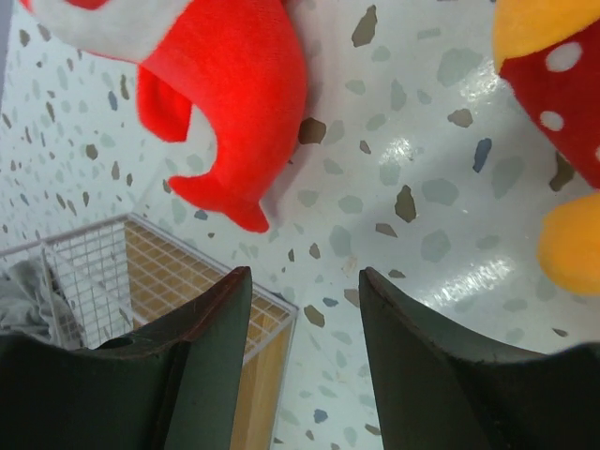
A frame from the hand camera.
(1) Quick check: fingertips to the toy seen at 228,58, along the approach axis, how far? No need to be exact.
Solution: 9 cm.
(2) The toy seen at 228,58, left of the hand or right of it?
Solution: Left.
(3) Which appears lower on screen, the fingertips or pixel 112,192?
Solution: The fingertips.
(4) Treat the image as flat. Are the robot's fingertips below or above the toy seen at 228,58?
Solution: Below.
